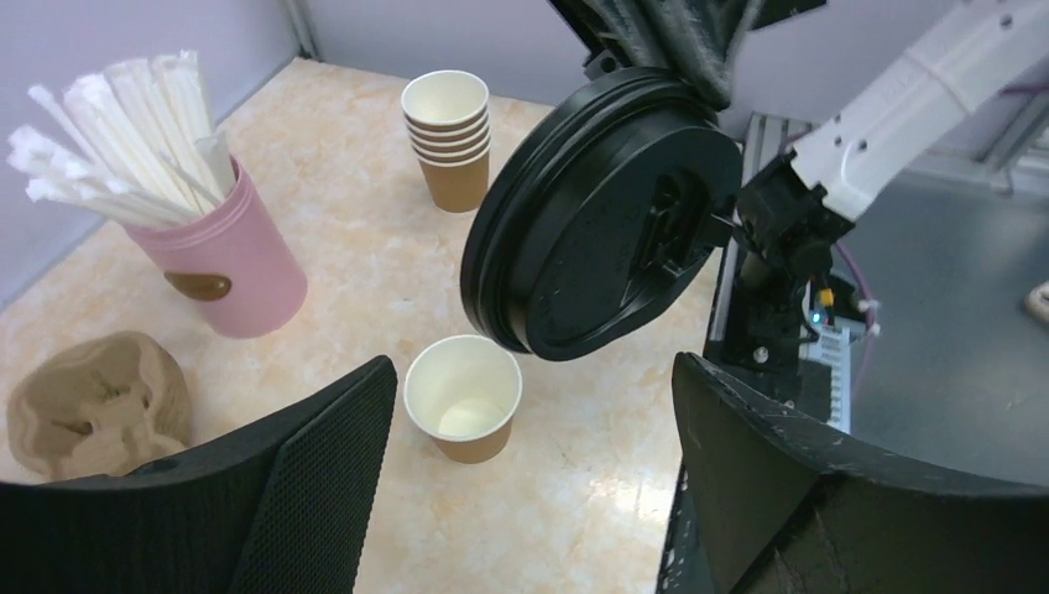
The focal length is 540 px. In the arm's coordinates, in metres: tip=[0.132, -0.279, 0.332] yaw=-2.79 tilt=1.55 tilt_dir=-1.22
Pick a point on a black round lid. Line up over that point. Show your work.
Black round lid: pixel (599, 229)
Going straight down, the gripper lands at: (533, 366)
Offset right in the image ≈ 0.017 m
Offset up in the image ≈ 0.013 m
Image right, in the arm's axes = (cos(yaw), sin(yaw)) = (cos(-2.79), sin(-2.79)) = (-0.939, -0.344)
Image up, in the arm's axes = (-sin(yaw), cos(yaw)) = (0.344, -0.939)
Move = offset right × image right + offset up × image up = 0.017 × (-0.939, -0.344) + 0.013 × (0.344, -0.939) = (-0.011, -0.018) m
New position = tip + move = (0.132, -0.279) + (-0.011, -0.018) = (0.121, -0.297) m
Distance to move = √((-0.011)² + (-0.018)²) = 0.021 m
Lined up before moving (within 0.02 m)? 0.021 ≥ 0.02, so no
